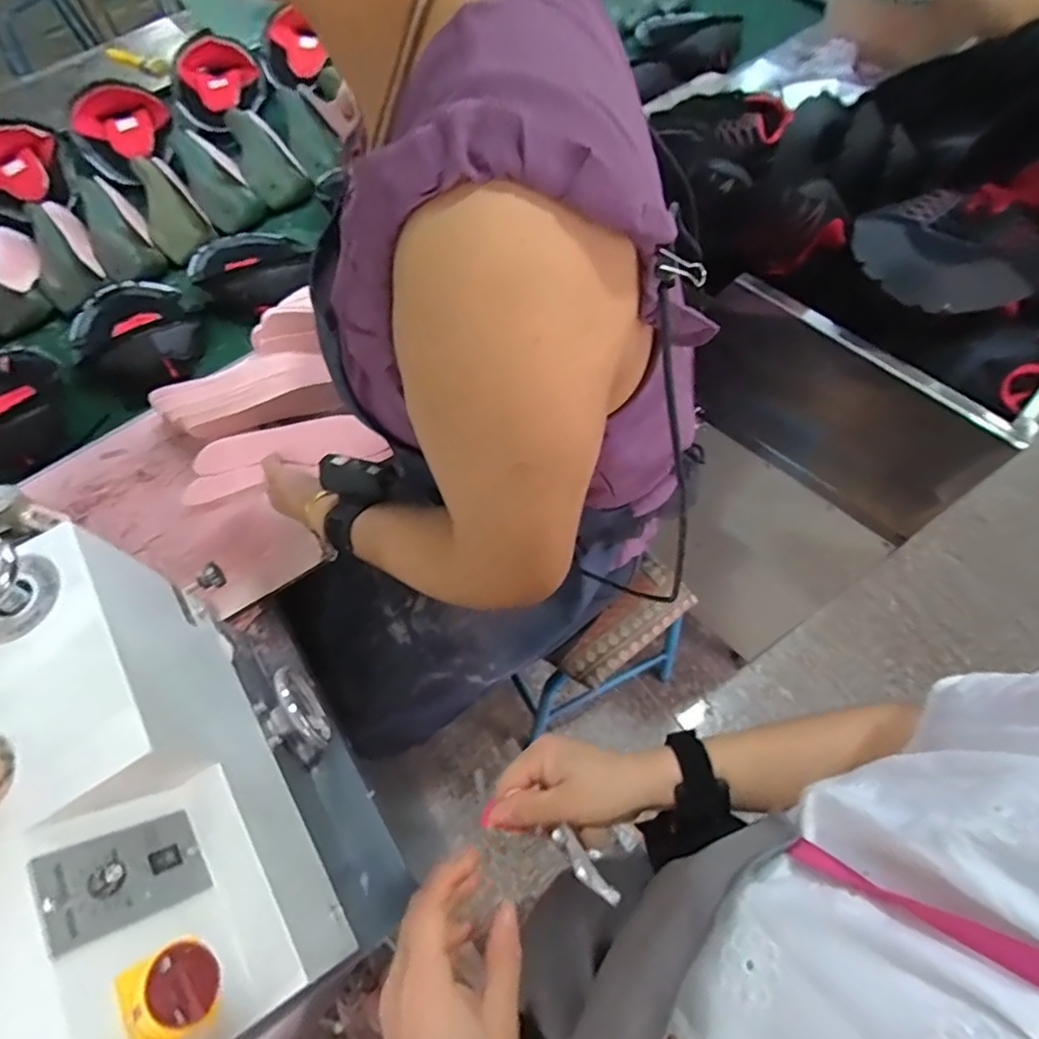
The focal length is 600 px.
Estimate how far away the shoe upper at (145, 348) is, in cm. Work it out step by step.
Opposite edges: (70, 341), (204, 342)
True size ≈ 21.2 cm
Size in pixels = √((204 − 70)² + (342 − 341)²) = 134 px
Depth = focal length × true size / size in pixels = 600 × 21.2 / 134 = 94.9 cm
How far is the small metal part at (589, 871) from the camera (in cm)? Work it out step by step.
Opposite edges: (556, 827), (615, 907)
True size ≈ 6.0 cm
Size in pixels = √((615 − 556)² + (907 − 827)²) = 99 px
Depth = focal length × true size / size in pixels = 600 × 6.0 / 99 = 36.4 cm
